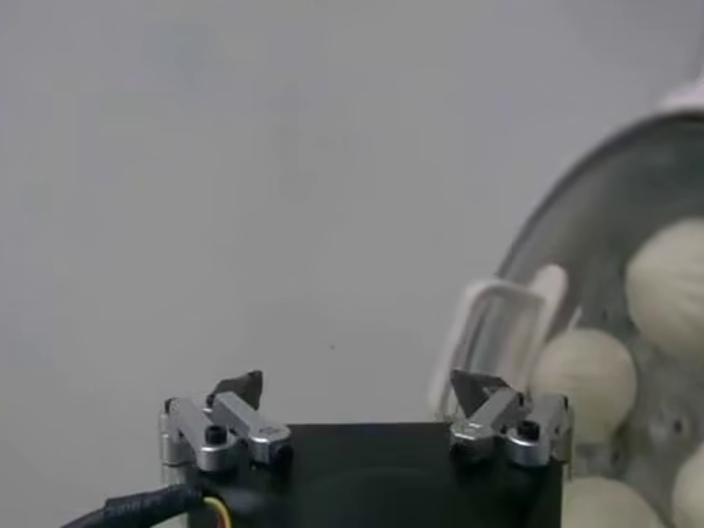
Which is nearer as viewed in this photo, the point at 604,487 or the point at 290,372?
the point at 604,487

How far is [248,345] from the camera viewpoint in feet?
1.833

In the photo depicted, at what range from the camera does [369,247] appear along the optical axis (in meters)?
0.556

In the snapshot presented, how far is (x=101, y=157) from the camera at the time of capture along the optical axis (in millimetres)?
533

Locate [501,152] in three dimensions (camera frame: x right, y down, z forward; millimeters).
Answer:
(172, -129, 553)

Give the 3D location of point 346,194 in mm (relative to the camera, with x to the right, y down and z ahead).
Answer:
(-7, -81, 550)

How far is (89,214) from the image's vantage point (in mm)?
537

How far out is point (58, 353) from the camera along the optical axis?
0.547 meters

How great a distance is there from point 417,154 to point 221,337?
1.038 ft

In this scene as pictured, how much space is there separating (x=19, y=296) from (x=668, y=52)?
811 millimetres

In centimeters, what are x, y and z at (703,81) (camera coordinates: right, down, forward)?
(39.0, -20.3, 53.7)

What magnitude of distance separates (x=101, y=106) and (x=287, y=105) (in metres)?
0.215

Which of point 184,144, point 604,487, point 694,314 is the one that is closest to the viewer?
point 694,314

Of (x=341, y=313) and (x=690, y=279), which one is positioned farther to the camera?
(x=341, y=313)

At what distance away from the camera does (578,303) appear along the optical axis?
33.5cm

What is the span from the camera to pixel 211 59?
0.530 m

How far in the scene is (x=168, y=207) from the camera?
54.2cm

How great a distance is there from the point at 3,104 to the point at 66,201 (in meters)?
0.130

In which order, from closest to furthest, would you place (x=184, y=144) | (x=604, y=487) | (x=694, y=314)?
1. (x=694, y=314)
2. (x=604, y=487)
3. (x=184, y=144)

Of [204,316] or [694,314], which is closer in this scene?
[694,314]

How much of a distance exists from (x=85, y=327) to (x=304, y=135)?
1.136ft

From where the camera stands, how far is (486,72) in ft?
1.788

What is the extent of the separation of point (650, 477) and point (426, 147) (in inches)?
15.19
